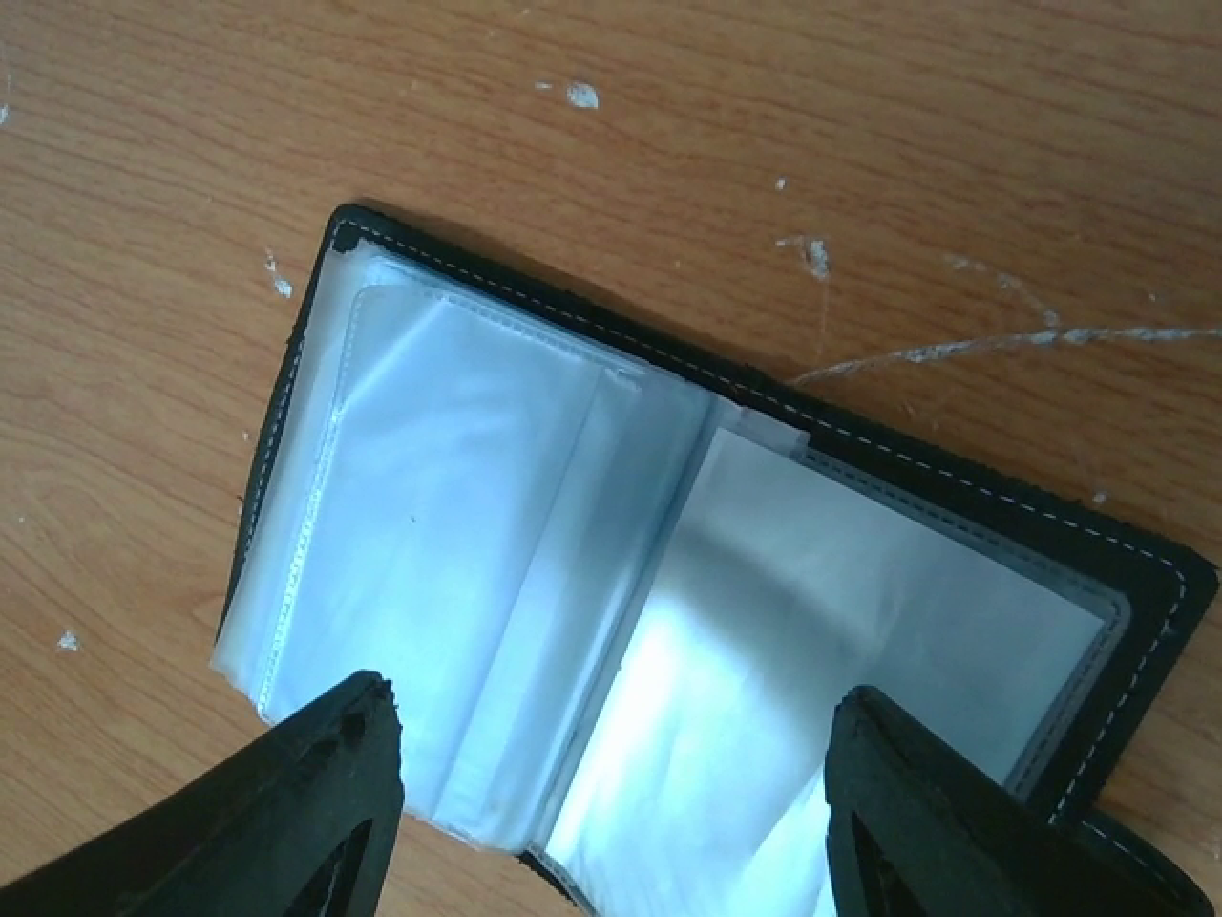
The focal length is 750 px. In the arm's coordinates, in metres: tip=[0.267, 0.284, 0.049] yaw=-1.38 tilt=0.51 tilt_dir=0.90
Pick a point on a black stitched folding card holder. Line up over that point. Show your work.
Black stitched folding card holder: at (621, 562)
Going straight down, the gripper lands at: (681, 638)
Gap right in the image ≈ -0.010 m
Gap up in the image ≈ 0.011 m
Image right, in the arm's axes = (cos(yaw), sin(yaw)) = (cos(-1.38), sin(-1.38)) = (0.190, -0.982)
Image up, in the arm's axes = (-sin(yaw), cos(yaw)) = (0.982, 0.190)
Move = gap right × image right + gap up × image up = -0.010 × (0.190, -0.982) + 0.011 × (0.982, 0.190) = (0.009, 0.012) m
New position = tip + move = (0.267, 0.284) + (0.009, 0.012) = (0.276, 0.296) m
Length of the move = √(0.009² + 0.012²) = 0.015 m
Already lined up (within 0.02 m)? 0.015 < 0.02, so yes
